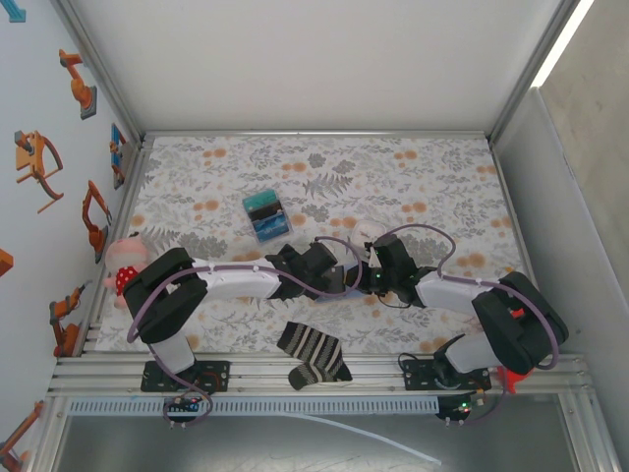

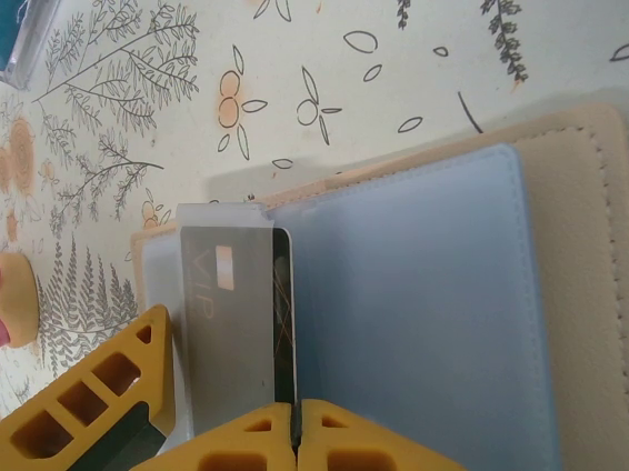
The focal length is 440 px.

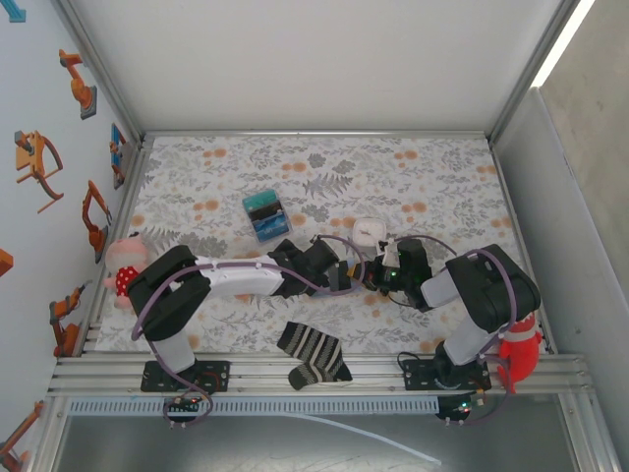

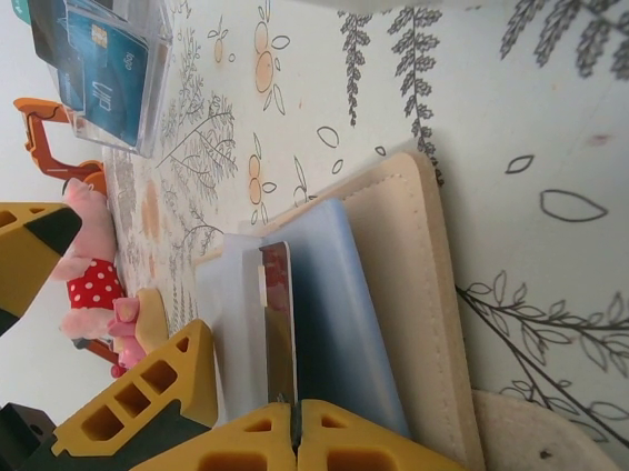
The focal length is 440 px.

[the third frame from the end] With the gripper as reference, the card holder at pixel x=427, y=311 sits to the right.
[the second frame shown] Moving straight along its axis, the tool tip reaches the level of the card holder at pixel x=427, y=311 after 0.009 m.
